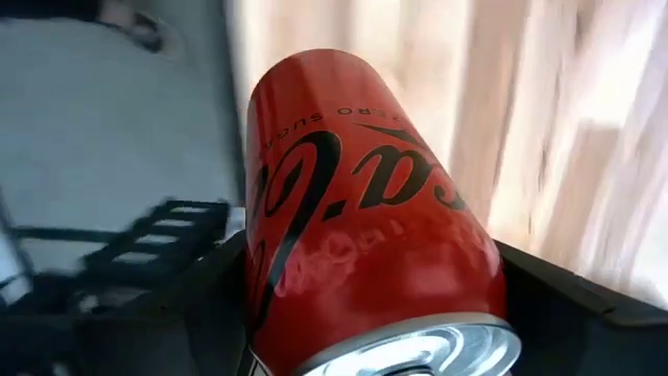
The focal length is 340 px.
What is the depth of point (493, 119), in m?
0.283
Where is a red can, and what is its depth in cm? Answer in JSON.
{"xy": [364, 240], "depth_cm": 6.9}
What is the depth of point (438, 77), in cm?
27.6
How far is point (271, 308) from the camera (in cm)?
7.2
